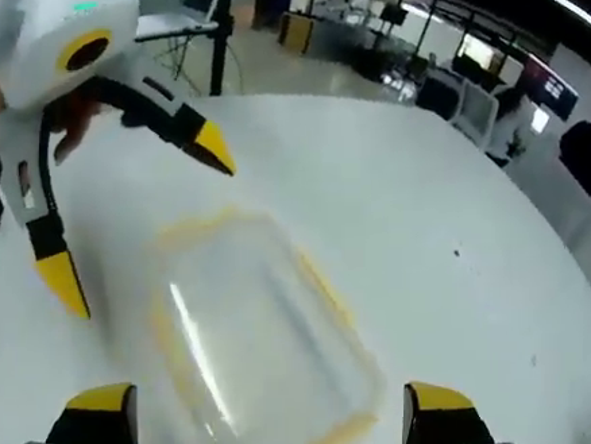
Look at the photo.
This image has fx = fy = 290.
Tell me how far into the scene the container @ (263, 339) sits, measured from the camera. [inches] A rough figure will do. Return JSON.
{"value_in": 9}
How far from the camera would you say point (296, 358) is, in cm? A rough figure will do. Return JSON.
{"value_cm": 22}
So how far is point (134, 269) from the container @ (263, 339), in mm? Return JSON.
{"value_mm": 139}
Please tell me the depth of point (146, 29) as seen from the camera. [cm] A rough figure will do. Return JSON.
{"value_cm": 44}
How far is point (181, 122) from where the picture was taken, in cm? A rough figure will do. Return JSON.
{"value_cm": 17}
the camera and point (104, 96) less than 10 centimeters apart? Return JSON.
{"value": false}
